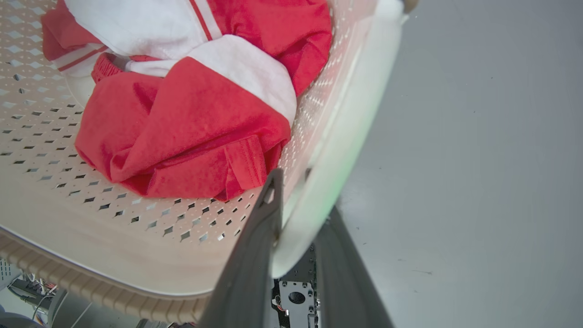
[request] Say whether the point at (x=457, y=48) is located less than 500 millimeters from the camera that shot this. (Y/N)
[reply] Y
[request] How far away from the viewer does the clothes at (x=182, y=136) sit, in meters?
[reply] 0.178 meters
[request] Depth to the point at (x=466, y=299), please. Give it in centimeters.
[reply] 46.5 centimeters
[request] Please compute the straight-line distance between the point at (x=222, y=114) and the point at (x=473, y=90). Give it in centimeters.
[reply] 42.3 centimeters
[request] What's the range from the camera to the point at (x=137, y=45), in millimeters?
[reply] 200 millimeters
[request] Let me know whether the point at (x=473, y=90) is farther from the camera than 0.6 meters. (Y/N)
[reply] N
